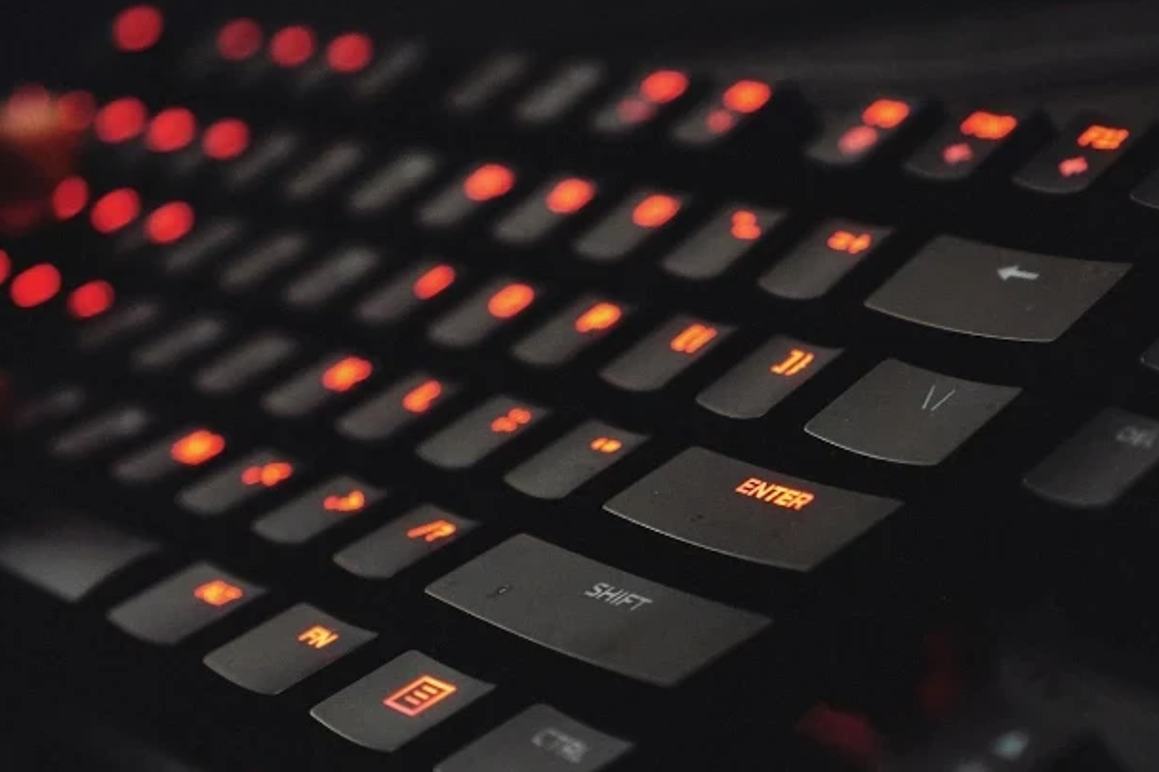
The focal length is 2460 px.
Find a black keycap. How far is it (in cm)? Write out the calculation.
Pixel: (593, 612)
Opposite edges: (441, 578), (734, 647)
Size in the image = √((734 - 441)² + (647 - 578)²) = 301 px
True size ≈ 4.1 cm
Distance = focal length × true size / size in the image = 2460 × 4.1 / 301 = 33.5 cm
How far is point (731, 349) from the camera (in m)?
0.375
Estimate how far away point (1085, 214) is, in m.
0.364
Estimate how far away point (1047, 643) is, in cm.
33.2
